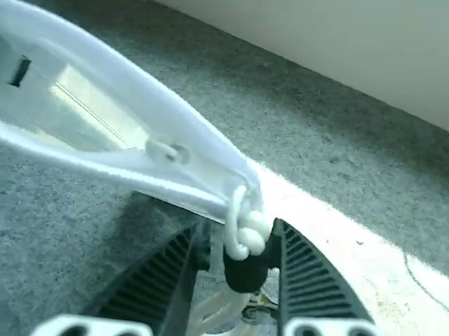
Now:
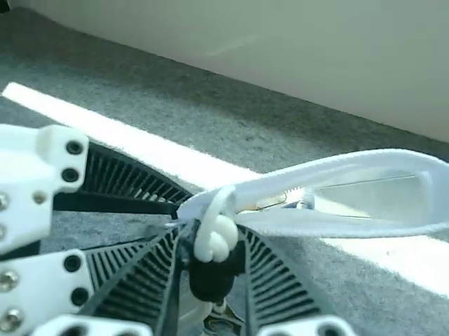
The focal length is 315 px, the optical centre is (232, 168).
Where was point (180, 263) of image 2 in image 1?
on the gripper
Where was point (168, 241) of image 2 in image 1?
on the gripper
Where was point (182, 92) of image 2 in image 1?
[258, 87]
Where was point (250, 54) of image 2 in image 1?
[349, 49]
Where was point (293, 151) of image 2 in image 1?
[390, 187]
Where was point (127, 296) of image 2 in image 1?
on the gripper
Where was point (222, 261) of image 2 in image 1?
moved
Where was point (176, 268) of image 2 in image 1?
on the gripper
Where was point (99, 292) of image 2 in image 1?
on the gripper
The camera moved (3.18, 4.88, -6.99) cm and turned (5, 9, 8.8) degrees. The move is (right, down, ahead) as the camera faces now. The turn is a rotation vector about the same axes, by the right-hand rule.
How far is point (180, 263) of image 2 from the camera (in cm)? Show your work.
Same point in image 1: it moves with the camera, so can't triangulate
Estimated depth: about 10.8 cm
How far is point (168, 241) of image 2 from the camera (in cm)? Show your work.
Same point in image 1: it moves with the camera, so can't triangulate
Estimated depth: about 11.2 cm
